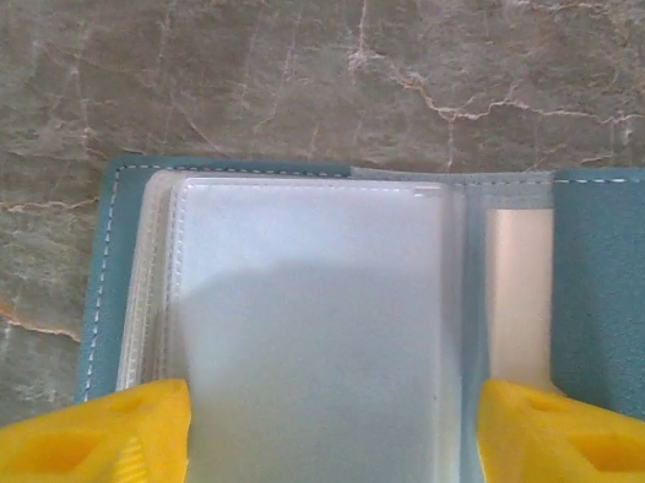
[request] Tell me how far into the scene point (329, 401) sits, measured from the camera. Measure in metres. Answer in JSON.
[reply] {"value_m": 0.100}
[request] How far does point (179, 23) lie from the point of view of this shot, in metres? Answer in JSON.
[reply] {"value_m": 0.121}
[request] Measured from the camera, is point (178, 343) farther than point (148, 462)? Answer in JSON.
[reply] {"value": true}
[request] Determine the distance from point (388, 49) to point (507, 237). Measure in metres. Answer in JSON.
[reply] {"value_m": 0.052}
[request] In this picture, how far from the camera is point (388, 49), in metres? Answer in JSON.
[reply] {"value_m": 0.113}
